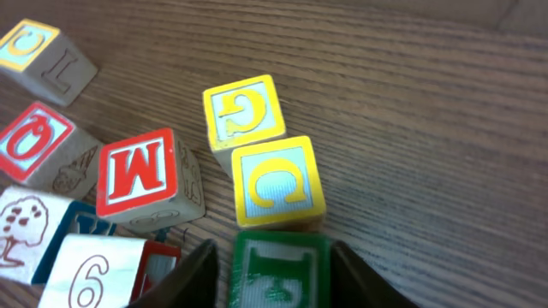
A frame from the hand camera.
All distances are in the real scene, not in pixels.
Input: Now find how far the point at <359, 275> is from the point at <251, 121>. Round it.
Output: They're about 7 cm apart.
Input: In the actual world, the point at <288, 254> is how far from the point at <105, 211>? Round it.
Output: About 7 cm apart.
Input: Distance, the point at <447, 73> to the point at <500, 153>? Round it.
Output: 5 cm
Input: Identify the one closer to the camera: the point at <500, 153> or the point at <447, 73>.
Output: It looks like the point at <500, 153> is nearer.
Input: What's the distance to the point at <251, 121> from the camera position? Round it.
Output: Its depth is about 11 cm.
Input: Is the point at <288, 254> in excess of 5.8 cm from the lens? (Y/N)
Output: Y
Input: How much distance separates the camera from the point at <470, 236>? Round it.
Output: Its depth is about 11 cm.
